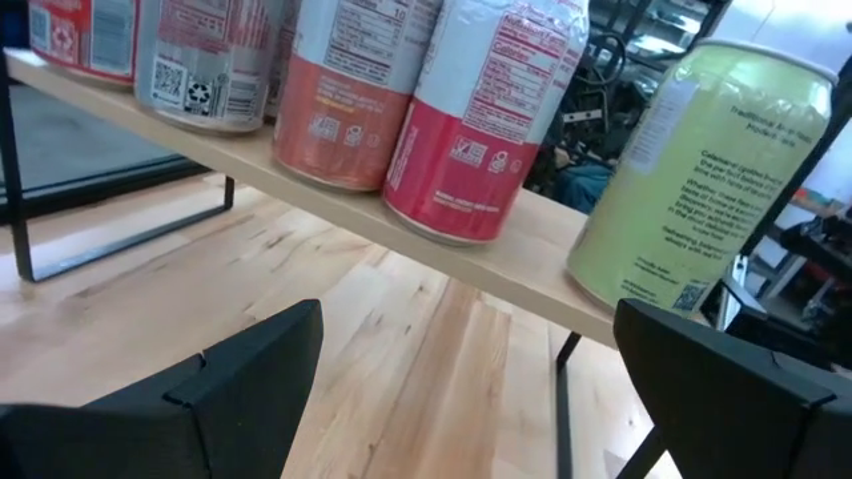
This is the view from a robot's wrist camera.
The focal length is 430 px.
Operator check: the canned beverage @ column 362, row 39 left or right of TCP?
left
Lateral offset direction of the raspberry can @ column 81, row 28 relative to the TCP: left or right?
left
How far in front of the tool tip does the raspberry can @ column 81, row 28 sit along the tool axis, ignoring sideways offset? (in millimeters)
roughly 158 mm
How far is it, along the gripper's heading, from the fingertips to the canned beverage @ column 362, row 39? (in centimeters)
roughly 11.4 cm
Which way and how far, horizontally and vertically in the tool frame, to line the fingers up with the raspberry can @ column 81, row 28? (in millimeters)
left by 198 mm / up by 86 mm
